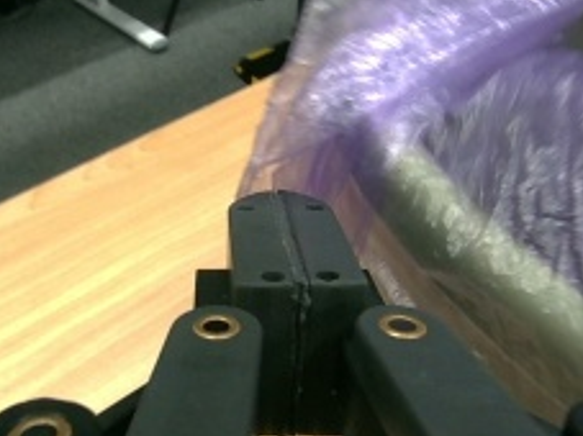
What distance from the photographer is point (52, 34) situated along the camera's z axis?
179.4cm

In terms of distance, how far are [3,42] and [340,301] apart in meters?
2.001

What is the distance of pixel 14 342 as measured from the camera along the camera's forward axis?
27.9 centimetres

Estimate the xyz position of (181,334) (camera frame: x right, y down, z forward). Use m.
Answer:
(-0.014, 0.015, 0.070)

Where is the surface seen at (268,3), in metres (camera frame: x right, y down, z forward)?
(-0.088, -0.766, 2.014)

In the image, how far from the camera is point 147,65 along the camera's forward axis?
1690mm

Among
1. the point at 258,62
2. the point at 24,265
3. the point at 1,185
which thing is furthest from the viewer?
the point at 258,62

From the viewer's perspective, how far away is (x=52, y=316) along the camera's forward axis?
0.957ft

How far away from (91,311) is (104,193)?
0.318 feet

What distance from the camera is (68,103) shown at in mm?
1527

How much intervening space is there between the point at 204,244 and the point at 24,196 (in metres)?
0.131

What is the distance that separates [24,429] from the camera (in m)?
0.056

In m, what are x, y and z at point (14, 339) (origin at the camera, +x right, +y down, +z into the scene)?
(-0.147, 0.065, 0.279)

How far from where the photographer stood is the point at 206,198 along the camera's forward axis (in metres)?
0.366

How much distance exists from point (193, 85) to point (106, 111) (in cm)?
26.8

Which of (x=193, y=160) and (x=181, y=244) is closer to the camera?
(x=181, y=244)

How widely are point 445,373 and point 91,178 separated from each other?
348 millimetres

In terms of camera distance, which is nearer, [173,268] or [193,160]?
[173,268]

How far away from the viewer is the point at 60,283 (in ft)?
1.010

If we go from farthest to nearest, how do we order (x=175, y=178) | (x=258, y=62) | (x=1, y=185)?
(x=258, y=62), (x=1, y=185), (x=175, y=178)

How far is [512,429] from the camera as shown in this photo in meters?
0.058

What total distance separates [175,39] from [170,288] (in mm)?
1647
